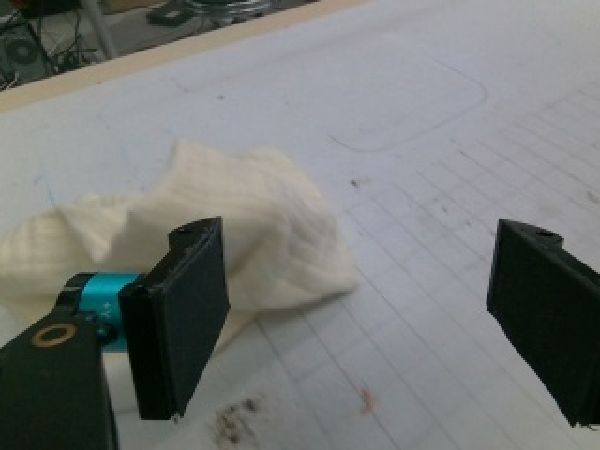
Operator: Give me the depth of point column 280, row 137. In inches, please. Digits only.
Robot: 11.9
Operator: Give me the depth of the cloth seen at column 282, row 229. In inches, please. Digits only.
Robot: 6.1
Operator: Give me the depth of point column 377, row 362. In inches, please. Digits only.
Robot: 7.1
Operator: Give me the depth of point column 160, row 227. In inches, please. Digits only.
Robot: 5.2
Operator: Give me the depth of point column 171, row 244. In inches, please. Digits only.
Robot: 3.5
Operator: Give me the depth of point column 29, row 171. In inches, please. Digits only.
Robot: 11.6
